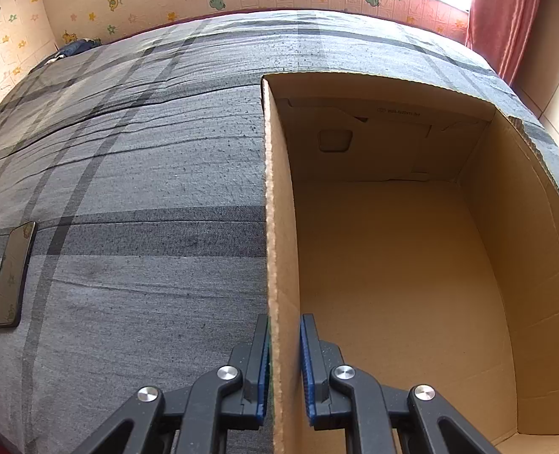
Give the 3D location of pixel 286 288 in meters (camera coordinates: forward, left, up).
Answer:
(0.097, -0.003, -0.023)

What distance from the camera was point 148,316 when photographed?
0.183 metres

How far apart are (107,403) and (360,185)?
306mm

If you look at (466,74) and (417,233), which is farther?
(466,74)

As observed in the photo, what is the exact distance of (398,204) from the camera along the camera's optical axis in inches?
9.37

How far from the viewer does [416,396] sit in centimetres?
5.9

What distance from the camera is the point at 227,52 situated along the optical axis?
18.79 inches

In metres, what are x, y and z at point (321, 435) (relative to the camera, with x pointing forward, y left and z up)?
(0.135, -0.029, -0.141)

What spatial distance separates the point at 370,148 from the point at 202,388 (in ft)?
0.739

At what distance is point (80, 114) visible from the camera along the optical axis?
15.58 inches

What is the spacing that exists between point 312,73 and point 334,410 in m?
0.195

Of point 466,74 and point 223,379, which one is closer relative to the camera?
point 223,379

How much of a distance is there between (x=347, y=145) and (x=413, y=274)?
0.127 m

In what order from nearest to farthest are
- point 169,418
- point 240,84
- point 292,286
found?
point 169,418 → point 292,286 → point 240,84

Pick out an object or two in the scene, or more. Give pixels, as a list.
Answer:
- dark phone [12, 277]
- open cardboard box [541, 260]

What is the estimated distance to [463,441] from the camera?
0.038 m

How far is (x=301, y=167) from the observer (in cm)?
23.8

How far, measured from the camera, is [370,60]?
449mm
